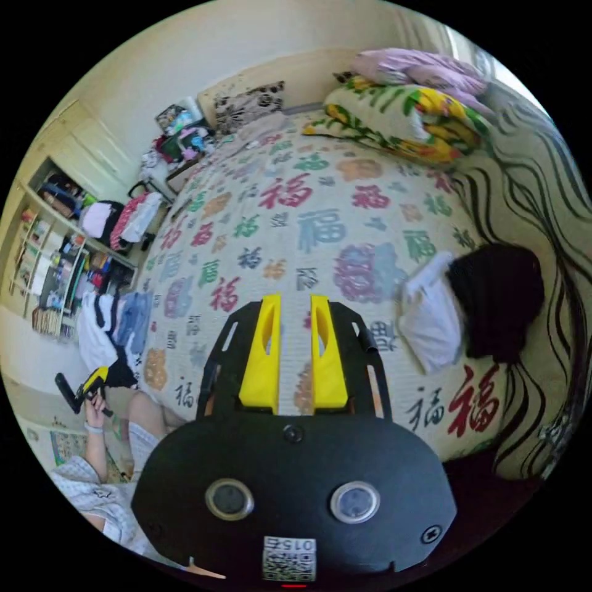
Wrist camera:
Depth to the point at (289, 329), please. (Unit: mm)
372 mm
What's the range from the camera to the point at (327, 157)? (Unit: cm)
55 cm
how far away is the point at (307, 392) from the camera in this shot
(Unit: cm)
31 cm
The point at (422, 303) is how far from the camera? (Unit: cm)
26 cm
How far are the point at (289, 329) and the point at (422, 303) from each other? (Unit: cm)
27 cm
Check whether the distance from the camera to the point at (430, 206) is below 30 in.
yep
